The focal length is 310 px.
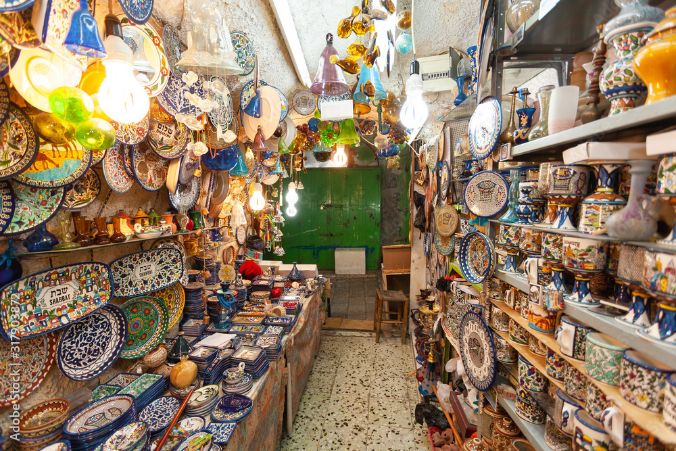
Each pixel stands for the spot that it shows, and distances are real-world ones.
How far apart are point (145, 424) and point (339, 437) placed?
1664mm

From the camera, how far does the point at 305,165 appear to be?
7301 mm

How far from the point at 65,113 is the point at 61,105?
28 mm

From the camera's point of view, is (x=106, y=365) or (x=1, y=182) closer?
(x=1, y=182)

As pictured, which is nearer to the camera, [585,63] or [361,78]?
[585,63]

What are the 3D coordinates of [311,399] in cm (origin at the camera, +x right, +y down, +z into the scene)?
(-26, 170, 298)

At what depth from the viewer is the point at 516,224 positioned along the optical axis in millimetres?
1228

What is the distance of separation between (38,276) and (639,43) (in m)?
2.06

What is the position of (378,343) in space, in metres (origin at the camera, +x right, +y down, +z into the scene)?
(0.54, 1.59, 4.10)

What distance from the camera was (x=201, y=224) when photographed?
8.03 ft

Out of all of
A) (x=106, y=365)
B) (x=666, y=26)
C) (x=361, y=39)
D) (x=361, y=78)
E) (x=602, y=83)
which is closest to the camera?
(x=666, y=26)

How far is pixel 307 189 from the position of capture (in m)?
7.54

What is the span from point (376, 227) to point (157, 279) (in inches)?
234

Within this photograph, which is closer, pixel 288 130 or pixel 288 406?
pixel 288 406

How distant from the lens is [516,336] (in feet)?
4.22

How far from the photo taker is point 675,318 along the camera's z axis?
62 cm

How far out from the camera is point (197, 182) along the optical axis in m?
2.42

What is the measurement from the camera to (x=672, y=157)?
0.62 metres

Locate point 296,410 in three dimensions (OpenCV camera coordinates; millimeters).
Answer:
(-378, 1685, 2779)

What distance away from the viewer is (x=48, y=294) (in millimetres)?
1249

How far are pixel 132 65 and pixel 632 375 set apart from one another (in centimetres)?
167

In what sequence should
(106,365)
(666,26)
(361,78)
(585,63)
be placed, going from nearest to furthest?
1. (666,26)
2. (585,63)
3. (106,365)
4. (361,78)

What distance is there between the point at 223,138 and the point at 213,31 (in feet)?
2.37
